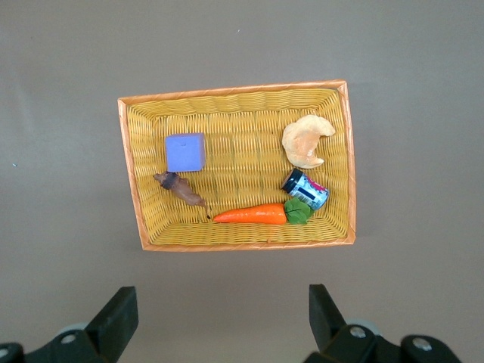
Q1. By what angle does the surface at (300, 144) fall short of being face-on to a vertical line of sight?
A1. About 9°

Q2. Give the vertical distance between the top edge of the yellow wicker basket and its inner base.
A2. About 2.6in

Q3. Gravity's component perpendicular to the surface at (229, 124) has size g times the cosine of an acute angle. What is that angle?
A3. About 3°

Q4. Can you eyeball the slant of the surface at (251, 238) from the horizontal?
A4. About 59°

